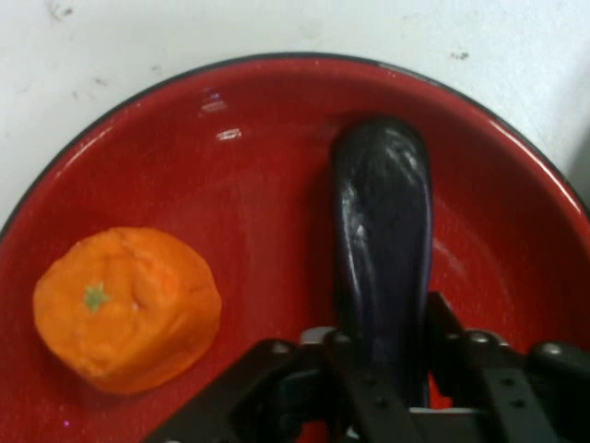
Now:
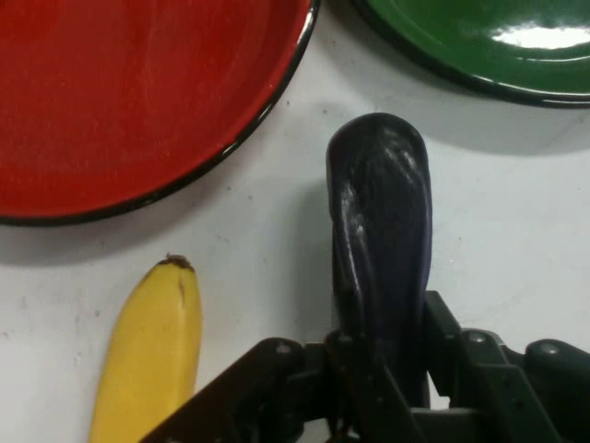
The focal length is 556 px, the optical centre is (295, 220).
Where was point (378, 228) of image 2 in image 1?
moved
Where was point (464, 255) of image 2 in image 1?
out of view
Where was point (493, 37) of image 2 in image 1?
out of view
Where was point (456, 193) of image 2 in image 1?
out of view
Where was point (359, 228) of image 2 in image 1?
moved
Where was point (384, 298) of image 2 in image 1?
moved
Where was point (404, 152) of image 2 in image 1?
moved
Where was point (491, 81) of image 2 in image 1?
out of view
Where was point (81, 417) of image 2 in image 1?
out of view
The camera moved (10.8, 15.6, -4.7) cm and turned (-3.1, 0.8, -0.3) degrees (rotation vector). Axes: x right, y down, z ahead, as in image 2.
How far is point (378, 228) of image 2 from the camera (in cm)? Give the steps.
Match in image 1: it moved, so can't triangulate
Depth ≈ 17.1 cm
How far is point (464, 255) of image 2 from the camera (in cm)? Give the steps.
Match in image 1: out of view, so can't triangulate
Depth ≈ 23.2 cm
